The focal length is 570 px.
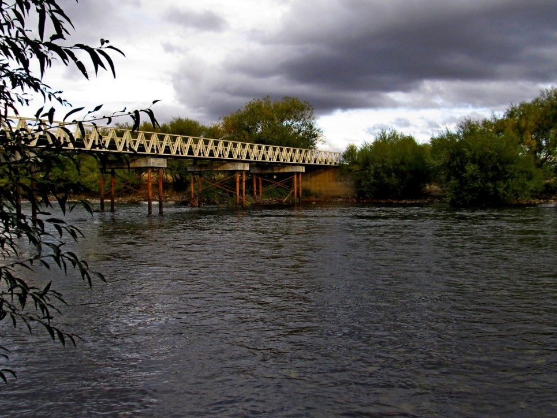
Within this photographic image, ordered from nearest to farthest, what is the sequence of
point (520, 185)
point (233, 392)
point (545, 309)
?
point (233, 392), point (545, 309), point (520, 185)

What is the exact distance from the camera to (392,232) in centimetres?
2553

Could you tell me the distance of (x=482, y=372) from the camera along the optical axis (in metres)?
7.22

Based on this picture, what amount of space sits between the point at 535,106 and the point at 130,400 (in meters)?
61.2

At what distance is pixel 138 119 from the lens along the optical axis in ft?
12.9

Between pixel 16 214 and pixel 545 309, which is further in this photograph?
pixel 545 309

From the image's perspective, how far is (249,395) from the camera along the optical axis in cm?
656

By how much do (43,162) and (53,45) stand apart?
90cm

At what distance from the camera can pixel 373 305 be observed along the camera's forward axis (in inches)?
427

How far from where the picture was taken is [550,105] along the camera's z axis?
5871 centimetres

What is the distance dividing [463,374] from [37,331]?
21.3ft

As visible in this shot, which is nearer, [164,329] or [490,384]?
[490,384]

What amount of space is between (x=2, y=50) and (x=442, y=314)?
830 centimetres

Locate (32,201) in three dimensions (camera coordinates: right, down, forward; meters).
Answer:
(-1.73, -0.05, 4.00)

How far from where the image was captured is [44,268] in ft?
52.5

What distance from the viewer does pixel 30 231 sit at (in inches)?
157

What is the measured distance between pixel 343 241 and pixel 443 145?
36209mm

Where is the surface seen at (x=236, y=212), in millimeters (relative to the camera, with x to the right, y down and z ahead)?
(-3247, 293, 44744)

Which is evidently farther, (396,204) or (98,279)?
(396,204)

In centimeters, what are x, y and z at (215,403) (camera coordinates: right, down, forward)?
(-70, 215, 635)

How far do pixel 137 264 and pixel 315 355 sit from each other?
9.58 metres

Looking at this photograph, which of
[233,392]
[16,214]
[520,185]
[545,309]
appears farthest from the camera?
[520,185]

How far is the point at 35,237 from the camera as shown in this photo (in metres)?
4.01
